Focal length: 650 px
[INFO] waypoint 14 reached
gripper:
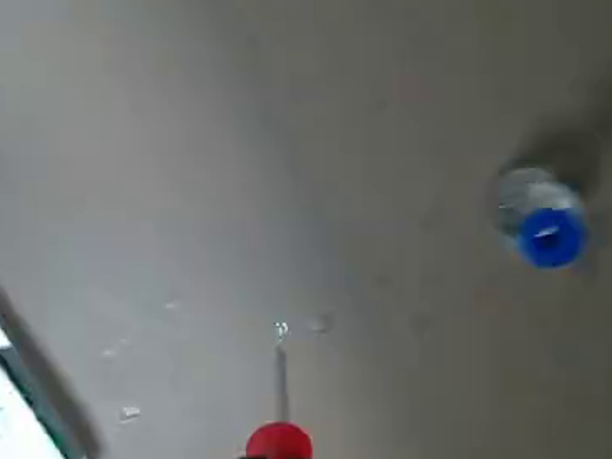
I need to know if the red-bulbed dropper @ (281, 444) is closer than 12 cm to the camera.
No

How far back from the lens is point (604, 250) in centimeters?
47.7 cm

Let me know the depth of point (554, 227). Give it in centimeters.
37.5 cm

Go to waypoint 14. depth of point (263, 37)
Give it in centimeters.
46.9 cm

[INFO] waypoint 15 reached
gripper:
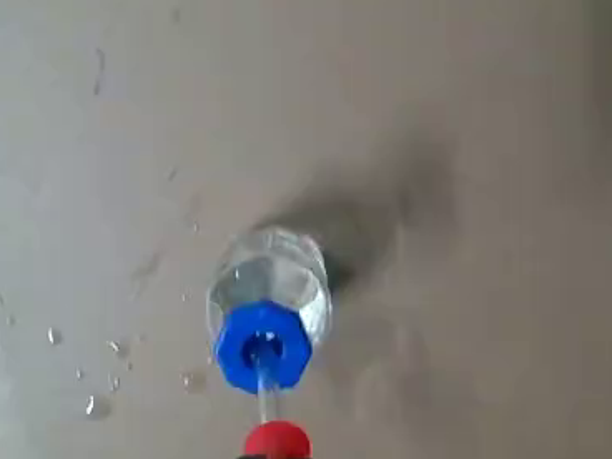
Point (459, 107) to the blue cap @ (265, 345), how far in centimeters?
16.3 cm

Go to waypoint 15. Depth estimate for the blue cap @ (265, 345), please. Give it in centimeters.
24.0 cm

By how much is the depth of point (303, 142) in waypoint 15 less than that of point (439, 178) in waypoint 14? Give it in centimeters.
15.3 cm

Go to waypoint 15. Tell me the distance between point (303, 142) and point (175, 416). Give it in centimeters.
16.7 cm

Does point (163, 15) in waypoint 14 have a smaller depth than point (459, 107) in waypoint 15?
No

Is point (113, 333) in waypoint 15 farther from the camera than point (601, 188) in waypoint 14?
No

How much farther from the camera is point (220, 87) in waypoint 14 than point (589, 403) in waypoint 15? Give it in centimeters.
12.0 cm

